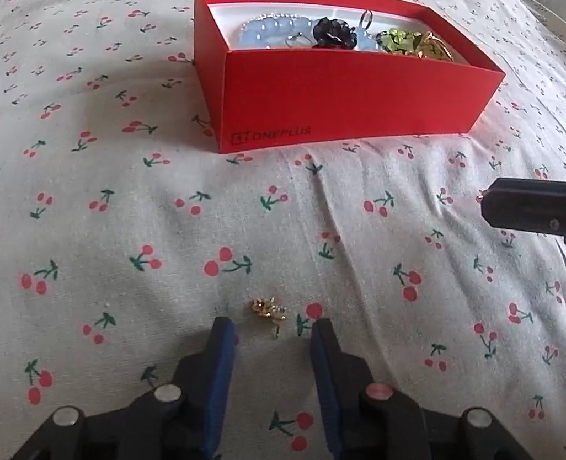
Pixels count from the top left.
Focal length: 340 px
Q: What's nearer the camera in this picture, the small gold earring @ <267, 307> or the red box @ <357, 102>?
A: Going with the small gold earring.
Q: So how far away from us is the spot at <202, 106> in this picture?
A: Roughly 174 millimetres.
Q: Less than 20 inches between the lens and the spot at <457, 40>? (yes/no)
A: yes
